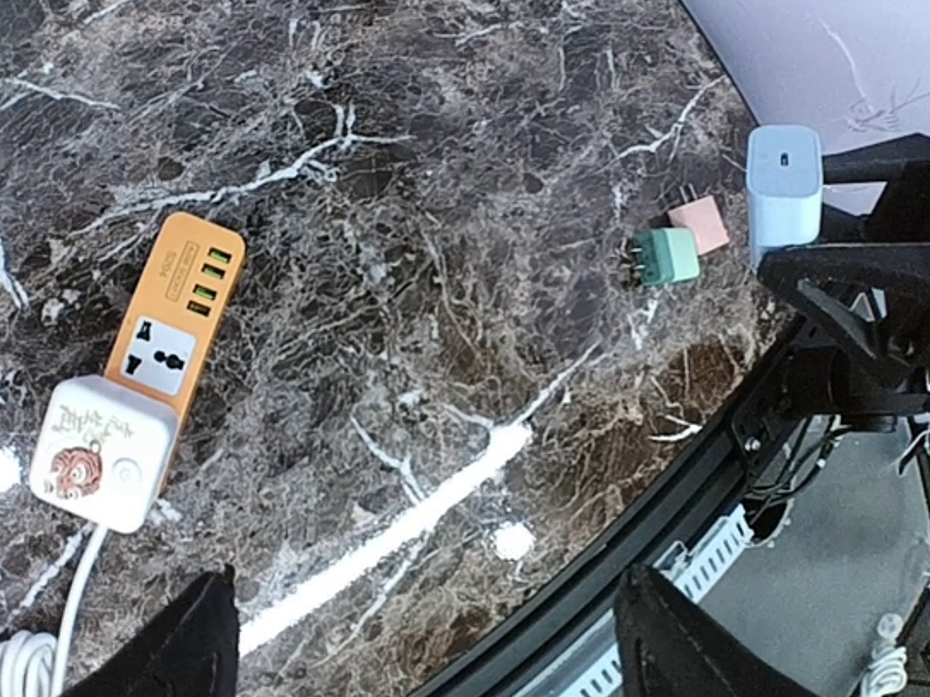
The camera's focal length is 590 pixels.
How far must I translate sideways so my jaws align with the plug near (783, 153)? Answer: Right 12.7cm.
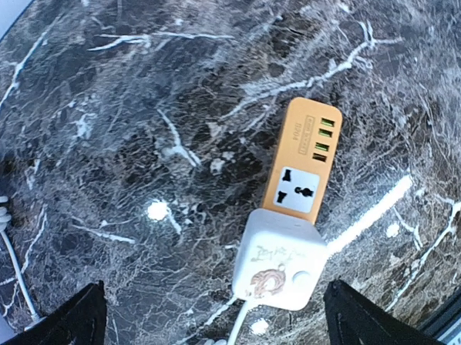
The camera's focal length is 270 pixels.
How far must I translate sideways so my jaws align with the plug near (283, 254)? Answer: Right 4.3cm.
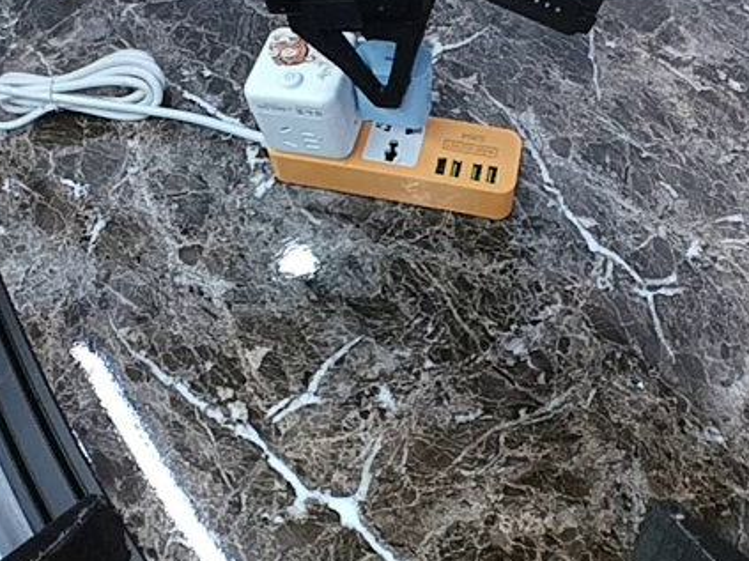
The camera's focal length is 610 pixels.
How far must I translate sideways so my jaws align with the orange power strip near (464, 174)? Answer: Right 4.9cm.
